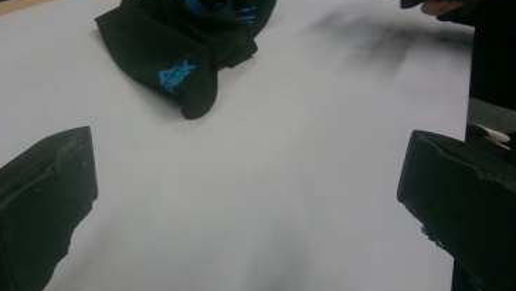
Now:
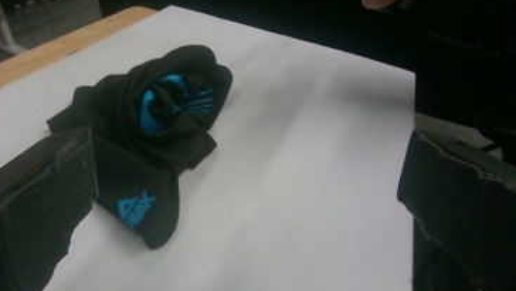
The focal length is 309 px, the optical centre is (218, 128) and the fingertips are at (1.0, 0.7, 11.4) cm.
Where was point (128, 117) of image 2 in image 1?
out of view
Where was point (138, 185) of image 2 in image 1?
[179, 57]
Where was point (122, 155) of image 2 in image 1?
[165, 30]
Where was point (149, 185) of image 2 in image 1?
[190, 56]
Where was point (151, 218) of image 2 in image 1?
[190, 86]
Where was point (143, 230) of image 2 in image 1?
[181, 100]
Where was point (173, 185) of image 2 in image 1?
[213, 71]
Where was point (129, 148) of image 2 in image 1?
[172, 27]
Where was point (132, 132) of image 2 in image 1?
[176, 11]
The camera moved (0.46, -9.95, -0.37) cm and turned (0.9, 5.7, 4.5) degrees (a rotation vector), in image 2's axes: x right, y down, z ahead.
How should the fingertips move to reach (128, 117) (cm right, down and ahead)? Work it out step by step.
In image 1: out of view, so can't triangulate
Depth by eye ≈ 27.9 cm
Right of the camera = (x - centre x) × depth / focal length = (128 - 218) × 27.9 / 309 = -8.1 cm
Down from the camera = (y - centre y) × depth / focal length = (117 - 128) × 27.9 / 309 = -1.0 cm
From the fingertips = (right, down, depth) - fingertips = (-8.1, -1.0, 27.9) - (1.0, 0.7, 11.4) = (-9.1, -1.7, 16.5) cm
Between the fingers? no
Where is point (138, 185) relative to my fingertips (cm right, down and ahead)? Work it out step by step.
In image 1: (179, 57)
Lens distortion: small
Without the rotation = (179, 57) rotated by (-0.9, -5.7, -4.5) degrees = (142, 65)
Parallax in y = 65 - 185 = -120 px
Pixels from centre = 65 - 128 = -63 px
Depth = (focal length × move down - pixels from centre × move ahead) / parallax = (309 × (-9.95) - (-63) × (-0.37)) / (-120) = (-3074.55 - 23.31) / (-120) = -3097.86 / (-120) = 25.8 cm
Right of the camera = (x - centre x) × depth / focal length = (138 - 218) × 25.8 / 309 = -6.7 cm
Down from the camera = (y - centre y) × depth / focal length = (185 - 128) × 25.8 / 309 = 4.8 cm
From the fingertips = (right, down, depth) - fingertips = (-6.7, 4.8, 25.8) - (1.0, 0.7, 11.4) = (-7.7, 4.1, 14.4) cm
Between the fingers? no
